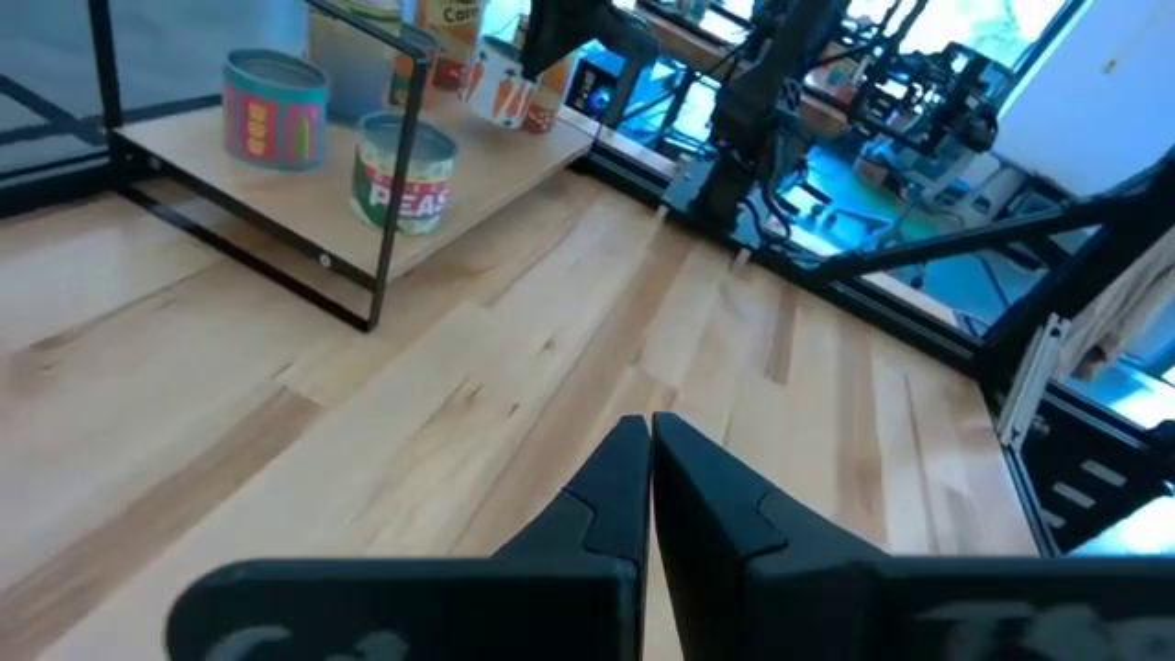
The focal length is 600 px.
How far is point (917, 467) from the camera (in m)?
0.507
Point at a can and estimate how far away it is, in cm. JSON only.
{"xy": [276, 85], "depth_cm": 37.2}
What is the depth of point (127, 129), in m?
0.377
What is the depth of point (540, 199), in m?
0.625
